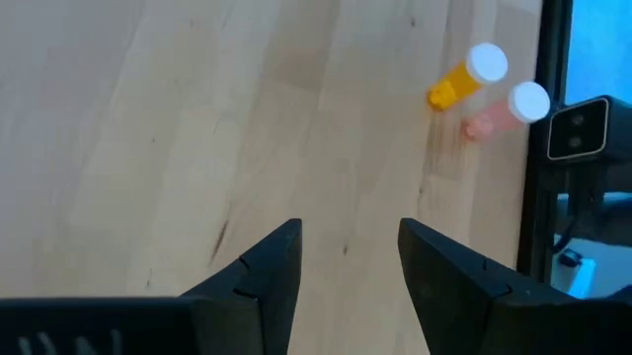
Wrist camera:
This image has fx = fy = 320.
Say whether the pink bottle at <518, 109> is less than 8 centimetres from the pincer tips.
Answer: no
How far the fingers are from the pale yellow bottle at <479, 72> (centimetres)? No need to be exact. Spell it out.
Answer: seventeen centimetres
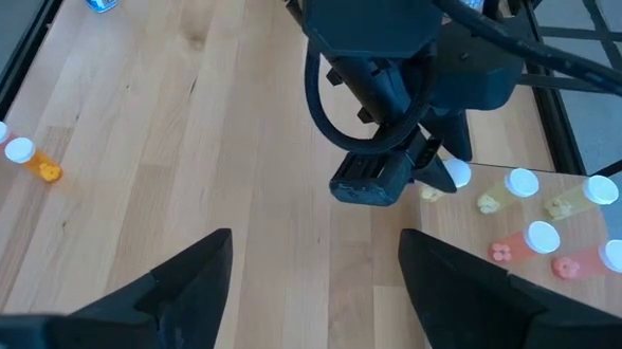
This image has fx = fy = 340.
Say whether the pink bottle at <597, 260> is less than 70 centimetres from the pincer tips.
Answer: yes
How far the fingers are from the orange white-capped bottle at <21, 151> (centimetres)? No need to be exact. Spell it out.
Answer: thirty-seven centimetres
